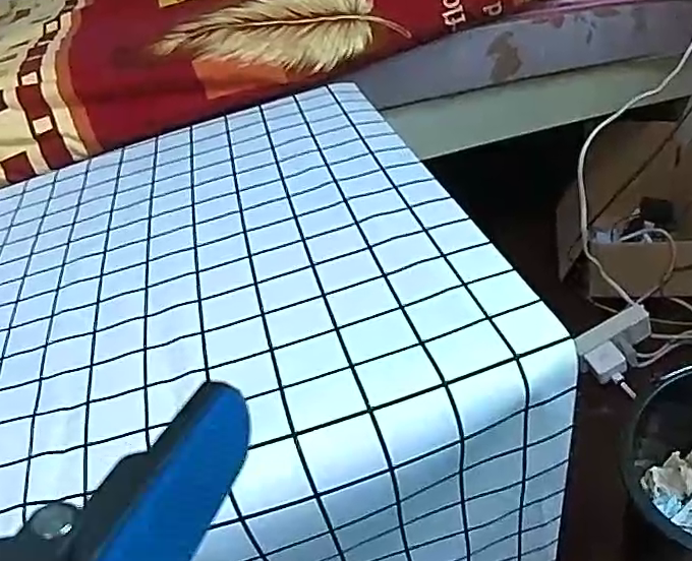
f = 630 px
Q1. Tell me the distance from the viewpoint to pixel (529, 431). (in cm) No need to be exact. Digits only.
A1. 38

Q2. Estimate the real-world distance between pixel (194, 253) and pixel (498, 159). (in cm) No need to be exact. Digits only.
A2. 107

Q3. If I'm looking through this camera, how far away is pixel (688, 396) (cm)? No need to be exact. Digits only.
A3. 57

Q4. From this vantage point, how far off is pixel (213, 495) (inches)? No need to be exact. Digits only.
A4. 4

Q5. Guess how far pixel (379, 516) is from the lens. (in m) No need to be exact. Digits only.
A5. 0.38

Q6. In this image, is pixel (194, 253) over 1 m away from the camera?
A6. no

